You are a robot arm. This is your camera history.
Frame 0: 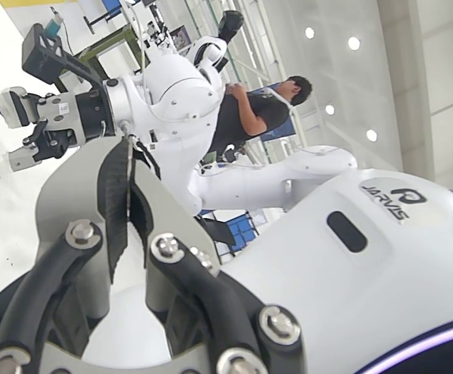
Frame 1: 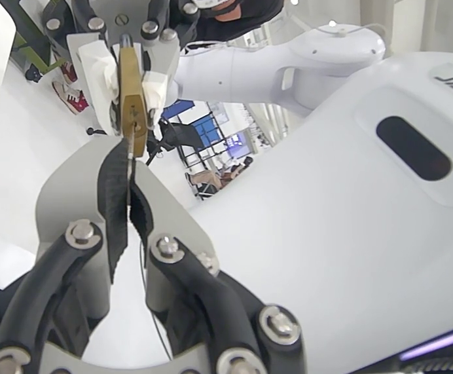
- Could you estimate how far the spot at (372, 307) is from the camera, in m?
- Estimated at 0.3 meters.
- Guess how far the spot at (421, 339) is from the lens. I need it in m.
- Approximately 0.3 meters.
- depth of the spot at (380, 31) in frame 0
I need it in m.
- Looks like 4.9 meters.
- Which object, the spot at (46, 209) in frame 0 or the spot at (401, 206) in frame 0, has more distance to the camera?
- The spot at (401, 206) in frame 0, it's more distant.
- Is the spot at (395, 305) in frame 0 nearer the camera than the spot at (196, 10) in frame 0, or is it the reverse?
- It looks like the spot at (395, 305) in frame 0 is nearer.
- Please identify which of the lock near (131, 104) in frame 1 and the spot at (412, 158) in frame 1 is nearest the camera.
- The lock near (131, 104) in frame 1, I think.
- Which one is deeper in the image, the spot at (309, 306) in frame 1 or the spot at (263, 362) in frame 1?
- Looks like the spot at (309, 306) in frame 1.
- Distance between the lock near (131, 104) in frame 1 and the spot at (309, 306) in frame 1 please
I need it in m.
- Straight line: 0.2 meters.
